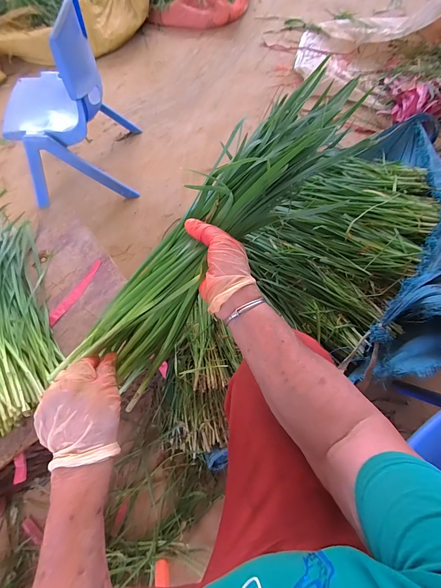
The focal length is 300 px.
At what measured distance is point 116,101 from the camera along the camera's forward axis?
4.072 feet

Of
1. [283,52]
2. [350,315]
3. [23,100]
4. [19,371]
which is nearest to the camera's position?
[19,371]

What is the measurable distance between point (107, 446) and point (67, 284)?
37.0 centimetres

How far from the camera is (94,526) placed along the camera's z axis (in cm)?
28.4

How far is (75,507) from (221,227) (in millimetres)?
341

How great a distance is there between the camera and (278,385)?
1.095 feet

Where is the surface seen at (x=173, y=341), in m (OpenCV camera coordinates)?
(-0.064, 0.065, 0.406)

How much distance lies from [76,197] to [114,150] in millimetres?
248

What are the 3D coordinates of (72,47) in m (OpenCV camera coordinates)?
(-0.356, -0.592, 0.712)

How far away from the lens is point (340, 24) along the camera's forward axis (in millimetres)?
1408

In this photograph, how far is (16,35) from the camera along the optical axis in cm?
130.2

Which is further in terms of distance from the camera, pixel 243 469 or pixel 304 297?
pixel 304 297

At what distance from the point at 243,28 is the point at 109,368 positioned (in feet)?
5.93

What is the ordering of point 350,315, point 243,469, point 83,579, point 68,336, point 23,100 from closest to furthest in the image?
point 83,579, point 243,469, point 68,336, point 350,315, point 23,100

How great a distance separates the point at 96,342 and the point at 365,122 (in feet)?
4.18

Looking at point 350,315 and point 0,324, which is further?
point 350,315

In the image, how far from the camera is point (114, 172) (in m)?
1.07

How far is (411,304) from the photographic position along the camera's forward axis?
64.2cm

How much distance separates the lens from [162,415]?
73.3 centimetres

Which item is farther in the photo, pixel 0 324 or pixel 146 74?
pixel 146 74

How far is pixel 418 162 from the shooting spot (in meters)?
0.93

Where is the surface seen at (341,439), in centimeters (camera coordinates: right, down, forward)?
(12.4, 14.9, 30.4)

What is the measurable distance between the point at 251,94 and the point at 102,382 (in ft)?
4.39
